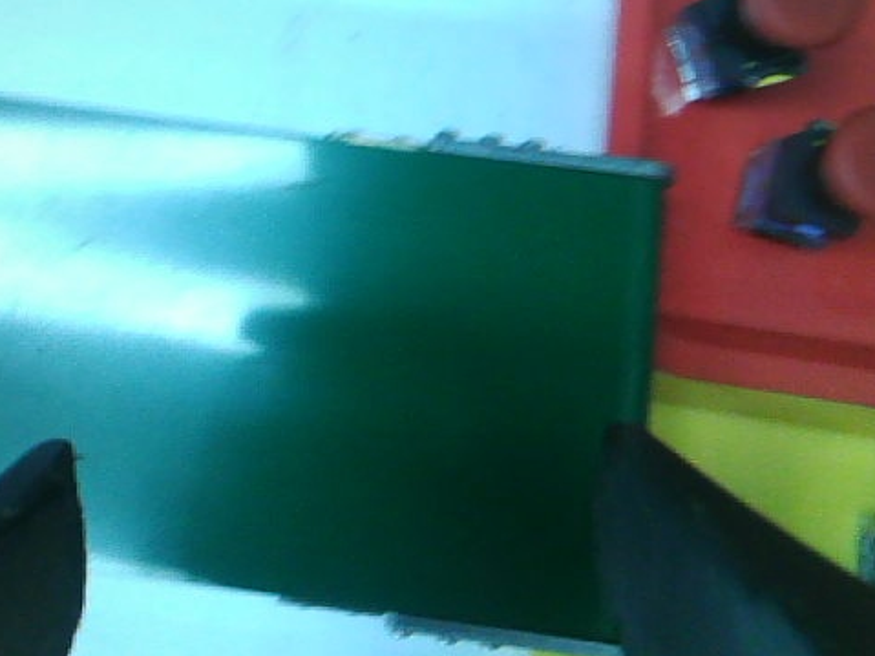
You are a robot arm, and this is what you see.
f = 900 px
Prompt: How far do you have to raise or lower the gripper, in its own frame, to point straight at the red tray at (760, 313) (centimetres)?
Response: 7.4 cm down

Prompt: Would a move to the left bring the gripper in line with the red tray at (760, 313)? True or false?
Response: False

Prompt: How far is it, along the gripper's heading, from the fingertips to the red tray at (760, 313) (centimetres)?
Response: About 22.7 cm

